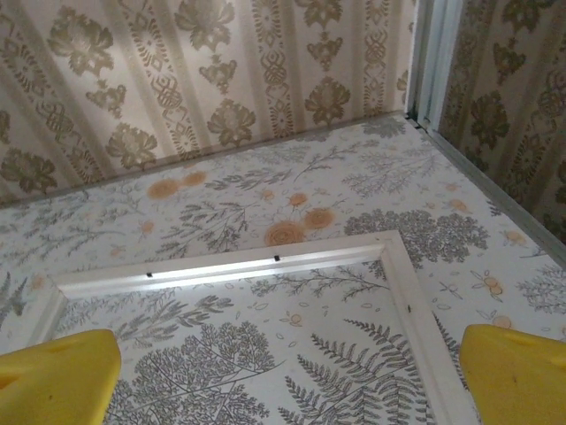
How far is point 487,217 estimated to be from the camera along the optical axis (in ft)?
1.097

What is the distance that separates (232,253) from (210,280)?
0.034 metres

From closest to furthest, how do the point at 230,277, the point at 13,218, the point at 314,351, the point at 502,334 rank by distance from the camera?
the point at 502,334 → the point at 314,351 → the point at 230,277 → the point at 13,218

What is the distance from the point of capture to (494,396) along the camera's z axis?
0.080m

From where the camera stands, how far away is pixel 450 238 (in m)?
0.322

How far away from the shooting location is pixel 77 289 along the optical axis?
1.079 feet

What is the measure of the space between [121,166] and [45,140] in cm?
9.5

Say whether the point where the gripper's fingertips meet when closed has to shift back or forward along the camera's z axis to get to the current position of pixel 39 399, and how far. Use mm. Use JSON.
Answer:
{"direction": "back", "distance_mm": 28}

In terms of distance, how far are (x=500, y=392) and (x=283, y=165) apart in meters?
0.378

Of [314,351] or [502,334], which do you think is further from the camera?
[314,351]

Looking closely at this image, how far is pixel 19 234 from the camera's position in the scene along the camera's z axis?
40.4cm

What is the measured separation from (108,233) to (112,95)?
0.175m

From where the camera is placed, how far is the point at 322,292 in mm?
298

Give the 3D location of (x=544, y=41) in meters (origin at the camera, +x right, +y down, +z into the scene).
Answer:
(0.243, -0.160, 0.321)

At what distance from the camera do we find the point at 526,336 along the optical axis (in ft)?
0.267

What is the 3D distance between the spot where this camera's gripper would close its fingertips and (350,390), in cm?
17.5

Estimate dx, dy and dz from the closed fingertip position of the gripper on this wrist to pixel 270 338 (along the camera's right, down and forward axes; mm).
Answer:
(-13, 64, 180)

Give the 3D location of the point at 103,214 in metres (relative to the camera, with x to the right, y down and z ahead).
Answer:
(-0.219, 0.003, 0.411)

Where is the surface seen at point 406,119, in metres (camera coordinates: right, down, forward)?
(0.169, -0.129, 0.481)

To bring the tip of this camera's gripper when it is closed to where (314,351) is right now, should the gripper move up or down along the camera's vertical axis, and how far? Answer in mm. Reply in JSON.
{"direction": "down", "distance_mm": 70}

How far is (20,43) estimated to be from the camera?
14.66 inches

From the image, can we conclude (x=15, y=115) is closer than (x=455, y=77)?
Yes

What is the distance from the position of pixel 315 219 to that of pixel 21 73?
372mm

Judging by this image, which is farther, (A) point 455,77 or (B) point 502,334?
(A) point 455,77

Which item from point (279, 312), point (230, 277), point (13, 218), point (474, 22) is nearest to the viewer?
point (279, 312)

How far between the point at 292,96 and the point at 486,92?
244 millimetres

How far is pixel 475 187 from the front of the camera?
36.7 cm
